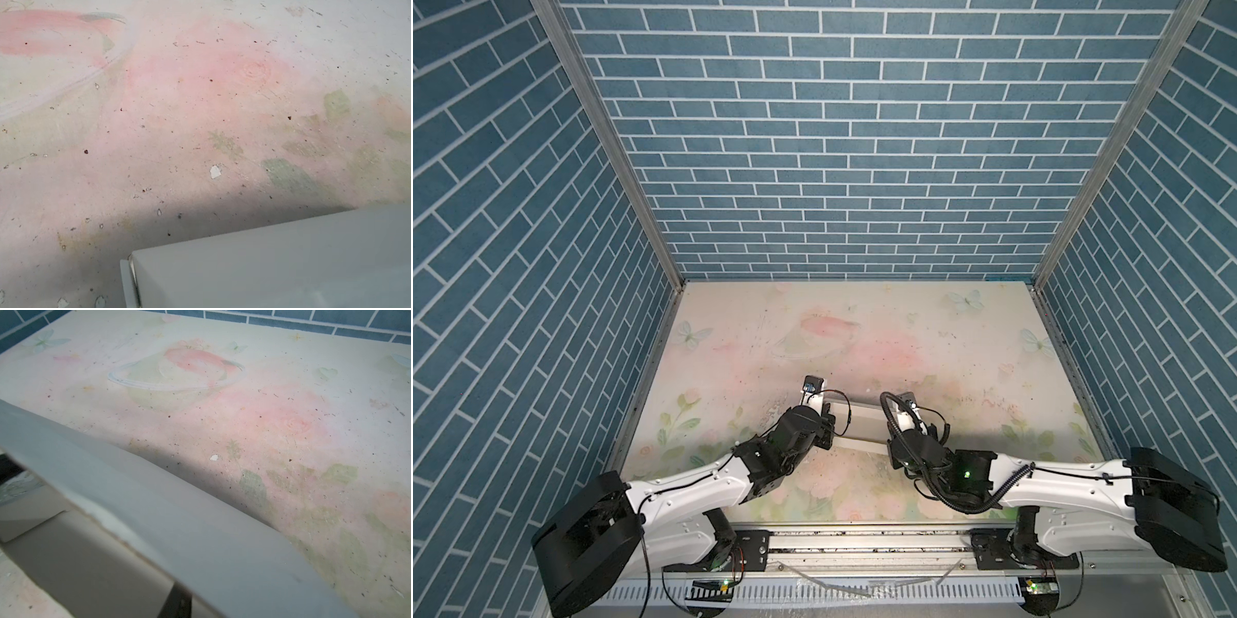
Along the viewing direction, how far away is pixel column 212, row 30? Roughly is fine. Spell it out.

Thirty-eight centimetres

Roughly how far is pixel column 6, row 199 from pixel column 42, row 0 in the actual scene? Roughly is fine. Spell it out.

Twenty-five centimetres

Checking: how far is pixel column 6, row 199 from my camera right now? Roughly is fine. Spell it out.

Twenty centimetres

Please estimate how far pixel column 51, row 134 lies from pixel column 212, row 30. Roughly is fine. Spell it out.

Twenty-three centimetres

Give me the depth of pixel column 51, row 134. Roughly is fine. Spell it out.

Twenty-four centimetres

